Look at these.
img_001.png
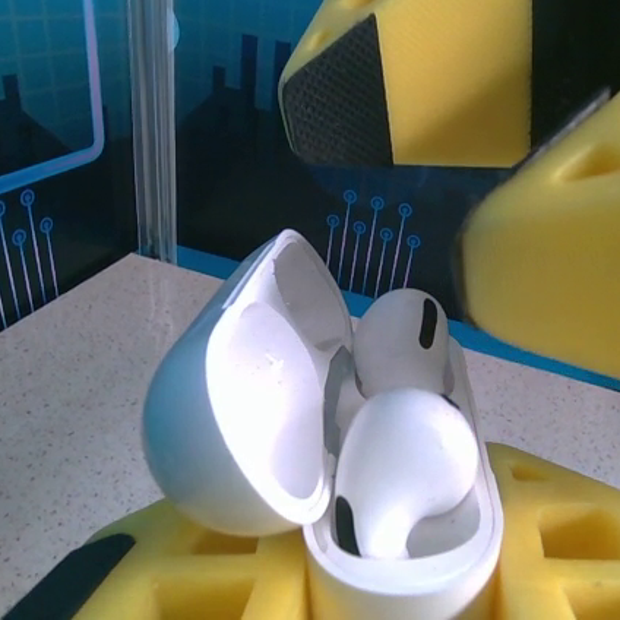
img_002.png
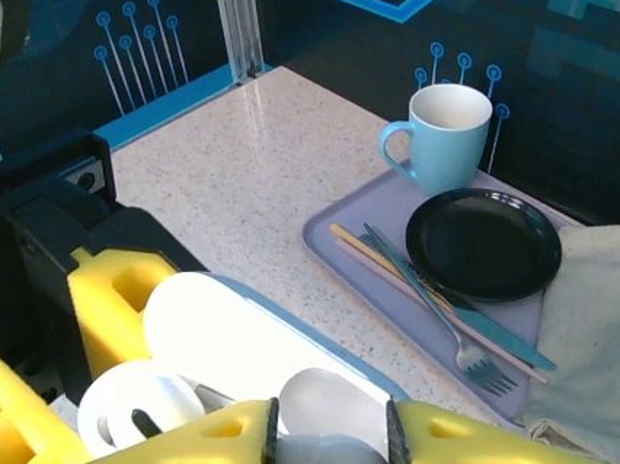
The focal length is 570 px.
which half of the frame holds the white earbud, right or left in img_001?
right
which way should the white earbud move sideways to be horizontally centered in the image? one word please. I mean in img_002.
right
